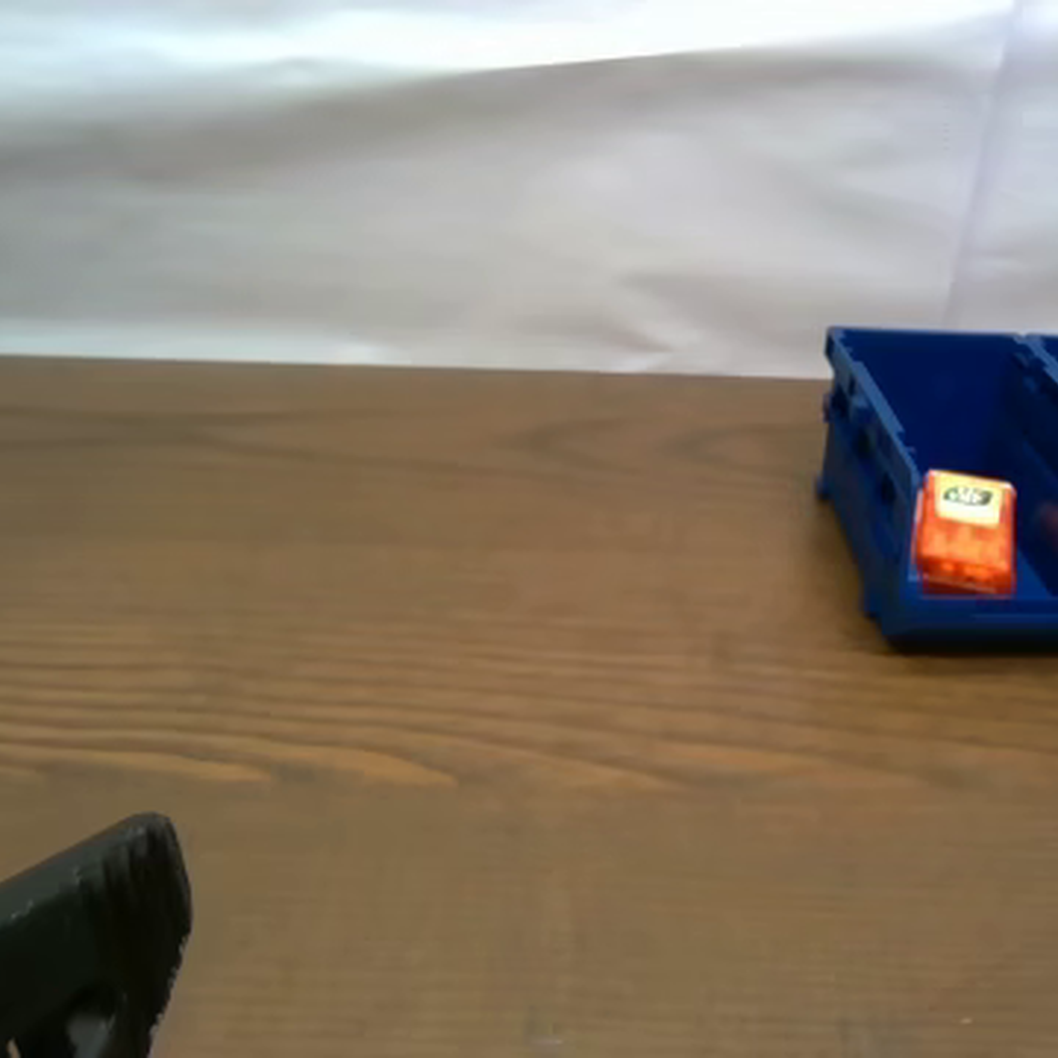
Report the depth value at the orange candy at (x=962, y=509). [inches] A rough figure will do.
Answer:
Around 16 in.
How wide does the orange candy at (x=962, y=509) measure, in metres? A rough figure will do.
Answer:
Around 0.04 m.
